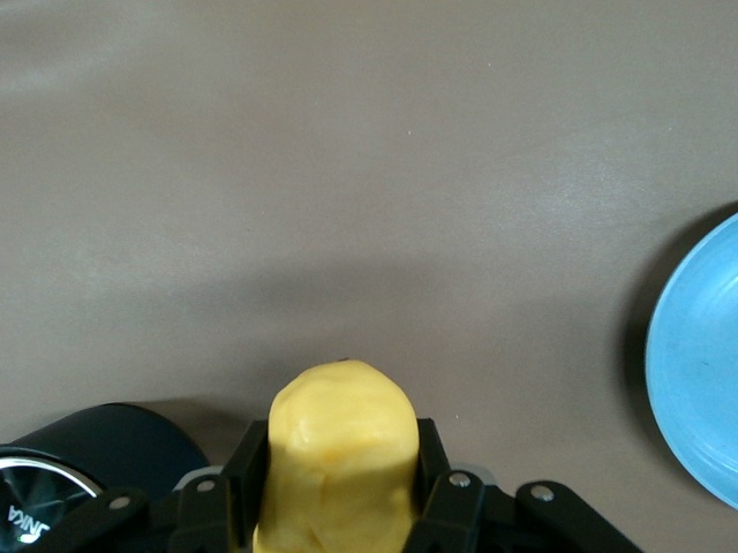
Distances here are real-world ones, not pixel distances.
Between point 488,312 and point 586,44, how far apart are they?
0.175m

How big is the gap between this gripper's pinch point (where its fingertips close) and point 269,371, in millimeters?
161

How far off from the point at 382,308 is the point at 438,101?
13.8 cm

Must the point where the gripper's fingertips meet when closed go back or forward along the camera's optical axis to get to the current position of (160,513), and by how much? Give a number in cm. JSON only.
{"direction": "back", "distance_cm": 5.4}

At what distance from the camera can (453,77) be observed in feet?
0.922

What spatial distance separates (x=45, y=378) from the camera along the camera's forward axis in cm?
33.7

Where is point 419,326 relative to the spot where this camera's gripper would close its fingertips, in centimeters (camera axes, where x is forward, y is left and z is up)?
(13.3, -4.2, 2.8)

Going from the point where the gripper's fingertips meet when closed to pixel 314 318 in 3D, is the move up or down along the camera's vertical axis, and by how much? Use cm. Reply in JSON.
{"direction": "up", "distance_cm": 3.2}

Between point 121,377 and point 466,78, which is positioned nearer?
point 466,78

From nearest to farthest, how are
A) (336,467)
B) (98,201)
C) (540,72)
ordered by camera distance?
1. (336,467)
2. (540,72)
3. (98,201)

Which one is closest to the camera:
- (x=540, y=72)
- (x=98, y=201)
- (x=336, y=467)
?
(x=336, y=467)

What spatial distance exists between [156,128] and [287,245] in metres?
0.126

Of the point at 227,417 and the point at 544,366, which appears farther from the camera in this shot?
the point at 227,417

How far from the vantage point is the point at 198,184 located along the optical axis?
0.309 metres

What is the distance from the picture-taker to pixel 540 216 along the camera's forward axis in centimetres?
28.0

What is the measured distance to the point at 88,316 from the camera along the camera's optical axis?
0.328 m

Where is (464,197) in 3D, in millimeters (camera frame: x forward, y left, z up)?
(286, -59, 52)

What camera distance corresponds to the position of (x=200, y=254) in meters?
0.312

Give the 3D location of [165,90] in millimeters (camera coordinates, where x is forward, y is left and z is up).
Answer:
(307, 143, 131)

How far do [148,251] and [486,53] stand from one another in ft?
0.868

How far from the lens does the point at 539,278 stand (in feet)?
0.929

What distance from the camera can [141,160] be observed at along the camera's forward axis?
314 mm

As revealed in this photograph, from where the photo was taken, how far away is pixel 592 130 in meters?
0.272

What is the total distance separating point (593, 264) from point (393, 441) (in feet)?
0.688

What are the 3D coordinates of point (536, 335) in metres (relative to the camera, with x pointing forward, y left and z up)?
(0.286, -0.106, -0.037)

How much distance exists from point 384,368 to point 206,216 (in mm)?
162

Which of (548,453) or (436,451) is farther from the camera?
(548,453)
